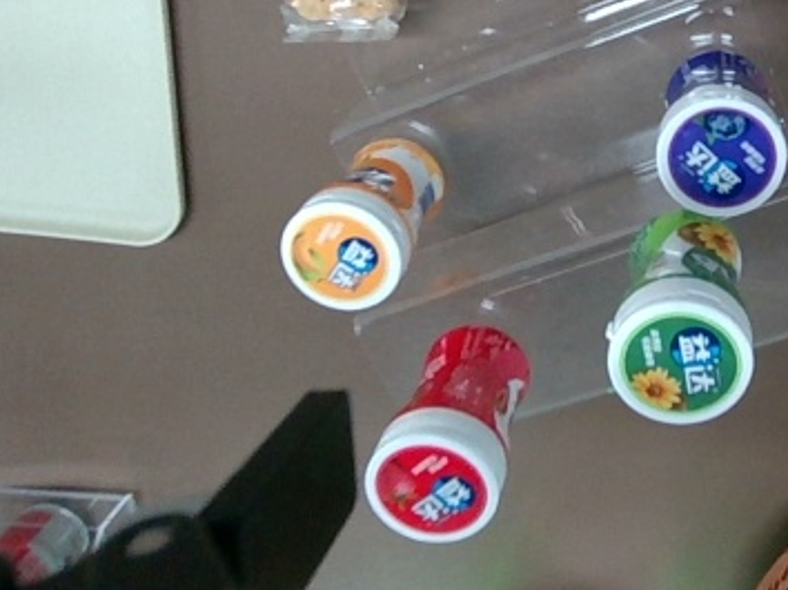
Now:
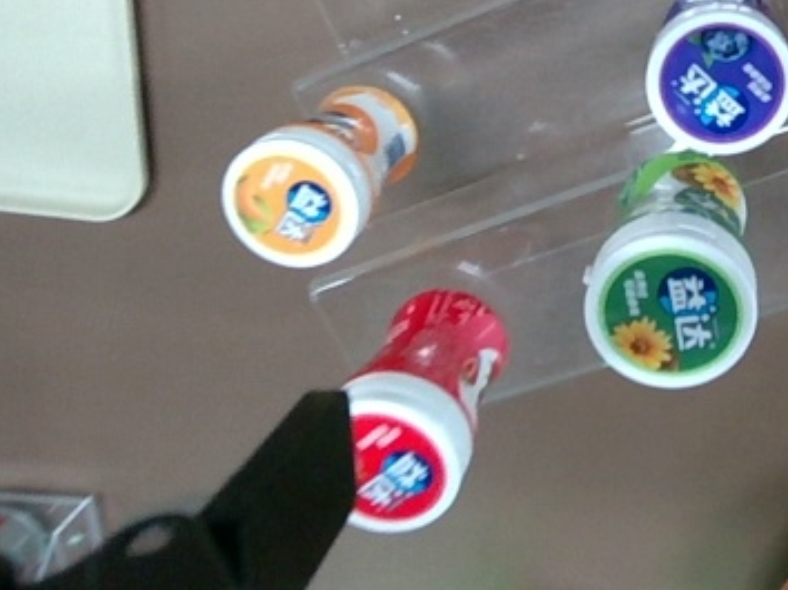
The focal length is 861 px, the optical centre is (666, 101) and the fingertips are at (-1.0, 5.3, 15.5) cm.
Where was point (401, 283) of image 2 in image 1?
[435, 320]
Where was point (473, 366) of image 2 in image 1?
[503, 396]
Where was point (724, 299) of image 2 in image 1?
[725, 352]
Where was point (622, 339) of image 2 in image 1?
[639, 385]
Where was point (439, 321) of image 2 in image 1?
[473, 357]
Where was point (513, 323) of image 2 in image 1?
[534, 353]
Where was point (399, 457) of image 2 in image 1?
[446, 481]
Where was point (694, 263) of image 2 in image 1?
[701, 324]
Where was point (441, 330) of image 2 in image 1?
[475, 365]
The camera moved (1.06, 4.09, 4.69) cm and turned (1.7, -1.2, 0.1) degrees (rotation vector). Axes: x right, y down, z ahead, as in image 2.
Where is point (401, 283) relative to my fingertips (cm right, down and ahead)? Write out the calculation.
Match in image 1: (435, 320)
Lens distortion: small
Corrected for the turn = (435, 320) rotated by (-1.7, 1.2, -0.1) degrees = (453, 347)
Shift in y = 347 − 283 = 64 px
Pixels from centre = 347 − 101 = 246 px
Depth = (focal length × move down − pixels from centre × move ahead) ÷ shift = (861 × 4.09 − 246 × 4.69) ÷ 64 = (3521.49 − 1153.74) ÷ 64 = 2367.75 ÷ 64 = 37.0 cm
Right of the camera = (x − centre x) × depth ÷ focal length = (401 − 666) × 37.0 ÷ 861 = -11.4 cm
Down from the camera = (y − centre y) × depth ÷ focal length = (283 − 101) × 37.0 ÷ 861 = 7.8 cm
Offset = (right, down, depth) − fingertips = (-11.4, 7.8, 37.0) − (-1.0, 5.3, 15.5) = (-10.4, 2.5, 21.5) cm
Would the fingertips close on that exact spot? no
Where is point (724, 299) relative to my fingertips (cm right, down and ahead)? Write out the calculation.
Match in image 1: (725, 352)
Lens distortion: small
Corrected for the turn = (725, 352) rotated by (-1.7, 1.2, -0.1) degrees = (744, 380)
Shift in y = 380 − 299 = 81 px
Pixels from centre = 380 − 101 = 279 px
Depth = (focal length × move down − pixels from centre × move ahead) ÷ shift = (861 × 4.09 − 279 × 4.69) ÷ 81 = (3521.49 − 1308.51) ÷ 81 = 2212.98 ÷ 81 = 27.3 cm
Right of the camera = (x − centre x) × depth ÷ focal length = (724 − 666) × 27.3 ÷ 861 = 1.8 cm
Down from the camera = (y − centre y) × depth ÷ focal length = (299 − 101) × 27.3 ÷ 861 = 6.3 cm
Offset = (right, down, depth) − fingertips = (1.8, 6.3, 27.3) − (-1.0, 5.3, 15.5) = (2.8, 1.0, 11.8) cm
Would the fingertips close on that exact spot? no
